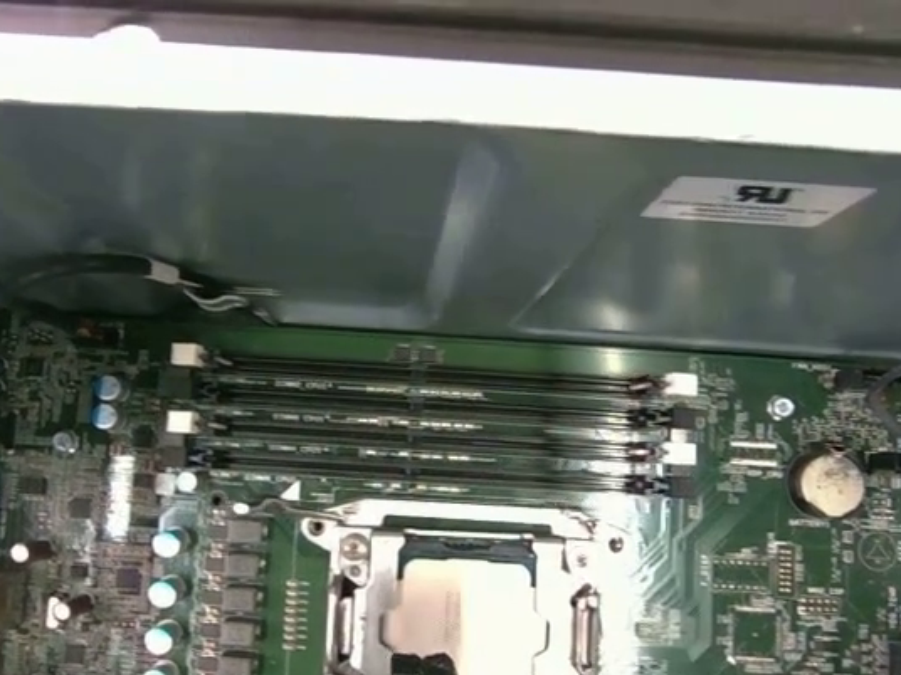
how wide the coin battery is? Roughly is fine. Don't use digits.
Two centimetres.
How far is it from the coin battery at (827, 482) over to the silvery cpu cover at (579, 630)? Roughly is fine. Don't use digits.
Nine centimetres.
